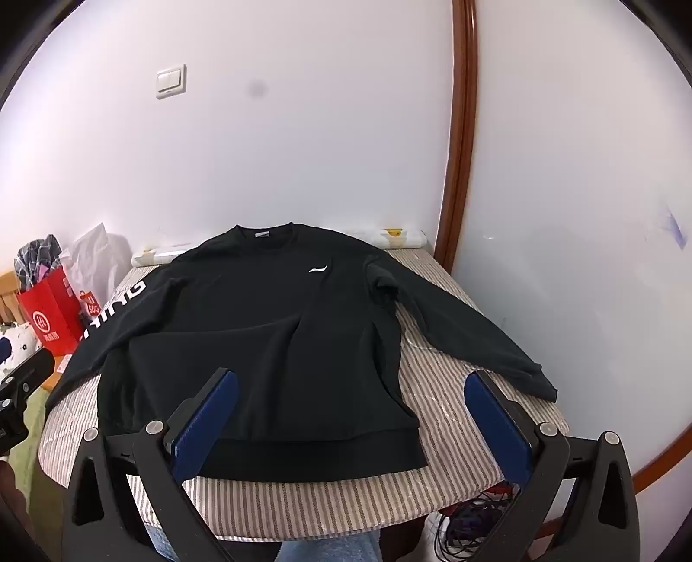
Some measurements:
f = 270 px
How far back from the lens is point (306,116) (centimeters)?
about 55.3 centimeters

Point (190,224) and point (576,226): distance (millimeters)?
about 906 millimeters

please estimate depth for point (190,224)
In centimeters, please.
about 63.7 centimeters

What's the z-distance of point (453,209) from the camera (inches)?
about 27.8 inches

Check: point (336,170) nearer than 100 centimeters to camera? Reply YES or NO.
YES

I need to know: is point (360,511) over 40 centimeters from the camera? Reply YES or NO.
NO

